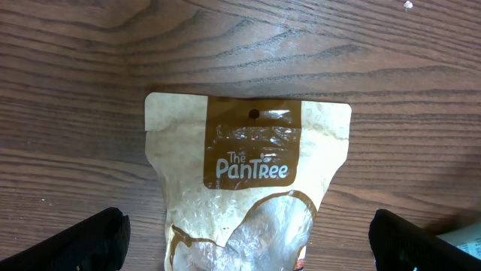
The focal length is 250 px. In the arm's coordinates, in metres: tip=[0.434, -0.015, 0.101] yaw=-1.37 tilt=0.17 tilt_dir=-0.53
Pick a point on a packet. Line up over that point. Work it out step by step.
Packet: pixel (246, 155)
Spot straight below the gripper: (227, 147)
Gap right in the image: about 0.013 m
Gap up in the image: about -0.006 m
Image right, in the arm's axes = (cos(yaw), sin(yaw)) = (cos(-1.37), sin(-1.37)) = (0.199, -0.980)
Image up, in the arm's axes = (-sin(yaw), cos(yaw)) = (0.980, 0.199)
Move = gap right * image right + gap up * image up = 0.013 * (0.199, -0.980) + (-0.006) * (0.980, 0.199) = (-0.003, -0.014) m
Goal = tip + move = (0.434, -0.015) + (-0.003, -0.014) = (0.431, -0.029) m
Distance to move = sqrt((-0.003)^2 + (-0.014)^2) = 0.014 m
Already lined up (within 0.02 m)? 0.014 < 0.02, so yes
